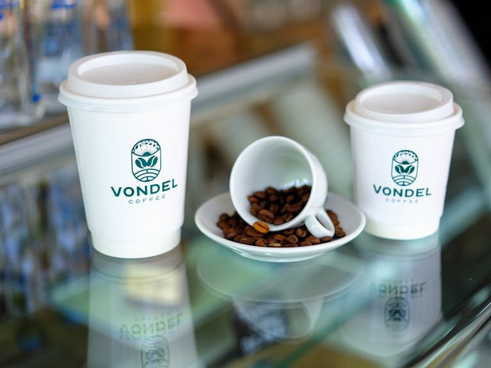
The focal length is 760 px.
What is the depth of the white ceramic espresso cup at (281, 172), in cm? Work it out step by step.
Edge pixels: (228, 186), (328, 186)
Physical span ≈ 9.5 cm
Span in pixels = 328 - 228 = 100 px
Distance from the camera = focal length * physical span / span in pixels = 760 * 9.5 / 100 = 72.2 cm
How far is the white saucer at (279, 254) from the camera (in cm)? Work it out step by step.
Edge pixels: (195, 225), (365, 225)
Physical span ≈ 15.7 cm
Span in pixels = 365 - 195 = 170 px
Distance from the camera = focal length * physical span / span in pixels = 760 * 15.7 / 170 = 70.2 cm
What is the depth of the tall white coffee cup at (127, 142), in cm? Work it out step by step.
Edge pixels: (127, 50), (127, 259)
Physical span ≈ 17.9 cm
Span in pixels = 259 - 50 = 209 px
Distance from the camera = focal length * physical span / span in pixels = 760 * 17.9 / 209 = 65.1 cm
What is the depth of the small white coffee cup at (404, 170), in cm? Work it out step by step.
Edge pixels: (404, 80), (404, 239)
Physical span ≈ 14.9 cm
Span in pixels = 239 - 80 = 159 px
Distance from the camera = focal length * physical span / span in pixels = 760 * 14.9 / 159 = 71.2 cm
